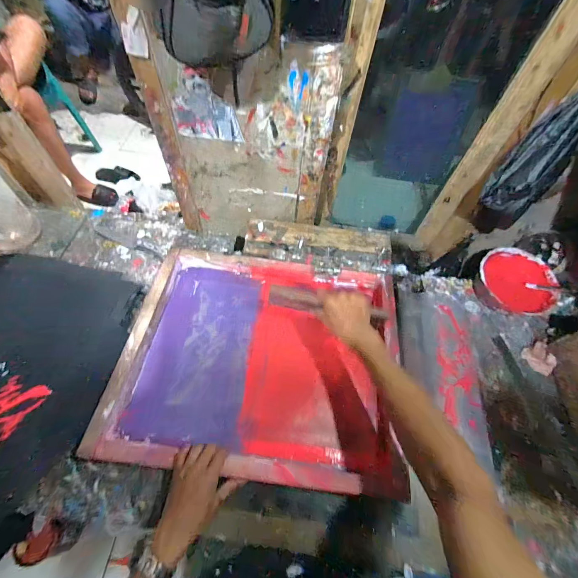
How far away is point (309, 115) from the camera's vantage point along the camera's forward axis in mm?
589

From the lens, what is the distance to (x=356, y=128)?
938mm

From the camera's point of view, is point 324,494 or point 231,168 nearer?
point 324,494

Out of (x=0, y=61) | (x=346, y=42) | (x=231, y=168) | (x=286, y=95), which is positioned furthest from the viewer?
(x=0, y=61)

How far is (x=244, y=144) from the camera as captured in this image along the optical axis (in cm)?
65.4

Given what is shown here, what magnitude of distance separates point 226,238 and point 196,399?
1.390ft

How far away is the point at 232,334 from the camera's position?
2.144 feet

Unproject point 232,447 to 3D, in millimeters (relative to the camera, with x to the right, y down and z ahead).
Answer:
(-107, 298, 549)

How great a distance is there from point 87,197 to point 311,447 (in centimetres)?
174.8

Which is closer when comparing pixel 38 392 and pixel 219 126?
pixel 38 392

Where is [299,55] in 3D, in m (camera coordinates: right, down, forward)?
(0.019, -0.407, 0.511)

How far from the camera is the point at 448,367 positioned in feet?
1.86

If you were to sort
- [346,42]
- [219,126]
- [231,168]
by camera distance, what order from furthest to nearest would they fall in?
[231,168] → [219,126] → [346,42]

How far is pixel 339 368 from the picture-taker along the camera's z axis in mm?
630

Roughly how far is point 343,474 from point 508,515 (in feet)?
0.97

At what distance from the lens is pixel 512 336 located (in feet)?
2.27

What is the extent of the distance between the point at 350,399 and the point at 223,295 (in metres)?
0.36

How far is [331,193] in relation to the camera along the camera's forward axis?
0.84 m

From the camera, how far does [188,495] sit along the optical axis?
0.45m

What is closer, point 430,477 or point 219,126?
point 430,477

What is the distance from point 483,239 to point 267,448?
779 mm

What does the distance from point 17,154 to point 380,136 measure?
3.301 ft

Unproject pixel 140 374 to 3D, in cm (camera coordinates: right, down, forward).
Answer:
(-29.8, 17.2, 58.3)
